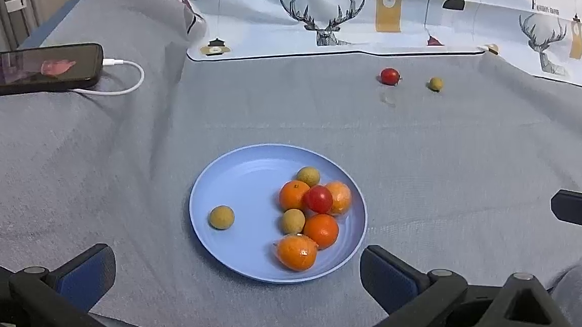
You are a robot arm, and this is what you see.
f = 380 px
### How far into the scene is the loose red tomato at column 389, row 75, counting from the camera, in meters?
That's 0.625 m.

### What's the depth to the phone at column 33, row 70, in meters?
The depth is 0.342 m.

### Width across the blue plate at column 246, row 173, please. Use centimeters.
I'd say 19.7 cm.

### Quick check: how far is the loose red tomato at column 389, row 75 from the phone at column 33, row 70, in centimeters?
It's about 55.9 cm.

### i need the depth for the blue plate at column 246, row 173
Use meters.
It's 0.465 m away.

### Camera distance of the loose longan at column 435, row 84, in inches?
Approximately 24.4 in.

